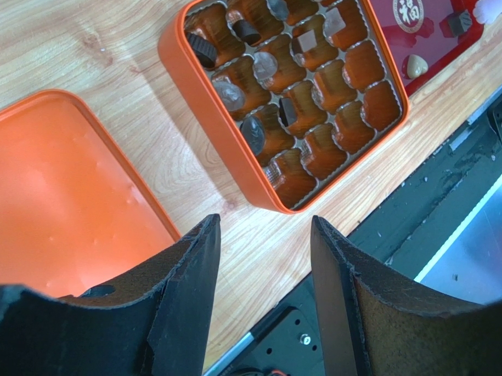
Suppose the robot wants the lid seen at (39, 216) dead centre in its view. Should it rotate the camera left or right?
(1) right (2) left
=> (2) left
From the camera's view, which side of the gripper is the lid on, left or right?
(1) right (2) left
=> (2) left
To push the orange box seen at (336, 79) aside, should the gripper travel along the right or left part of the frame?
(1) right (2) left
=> (1) right
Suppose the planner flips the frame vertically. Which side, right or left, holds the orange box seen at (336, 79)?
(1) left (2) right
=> (2) right
